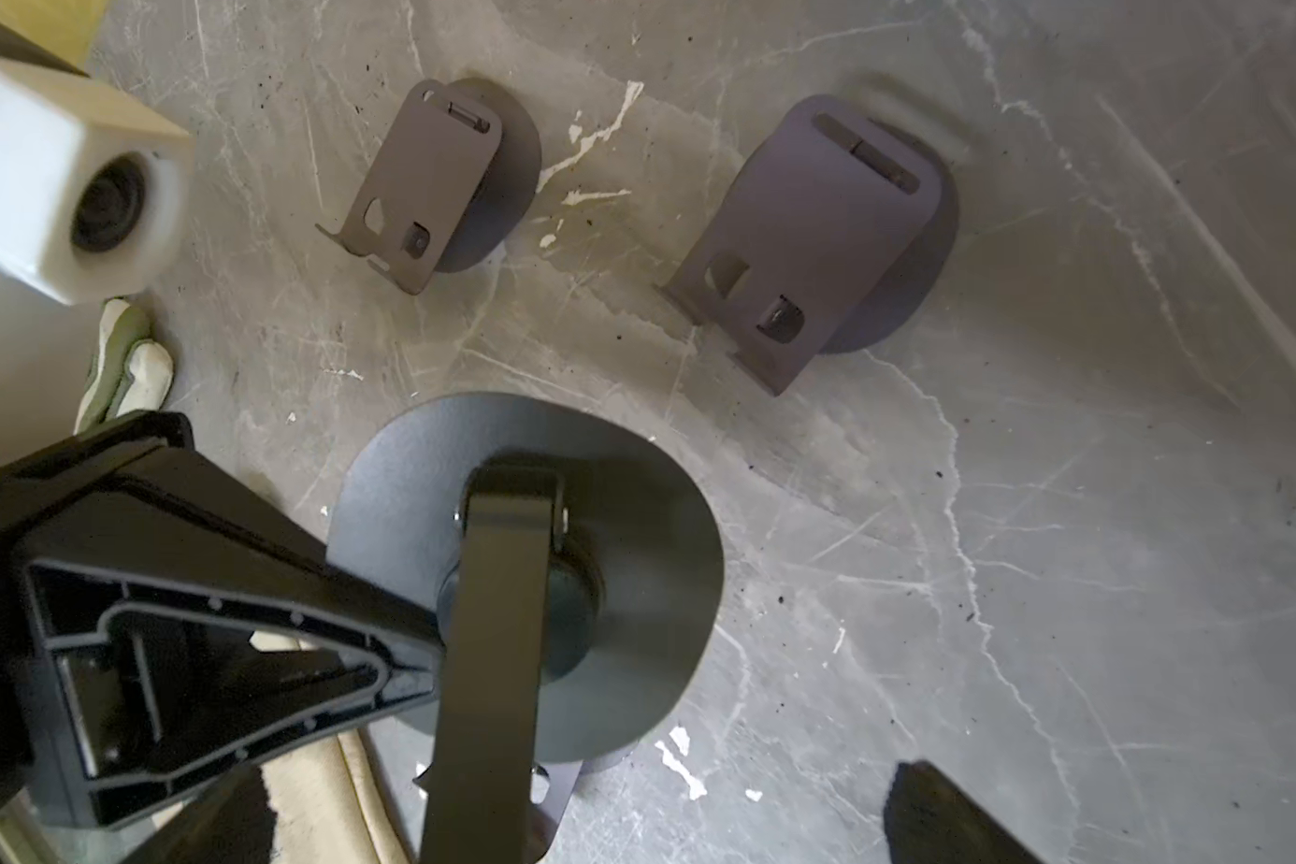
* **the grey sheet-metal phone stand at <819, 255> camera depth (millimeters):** 215
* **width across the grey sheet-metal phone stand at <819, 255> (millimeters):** 76
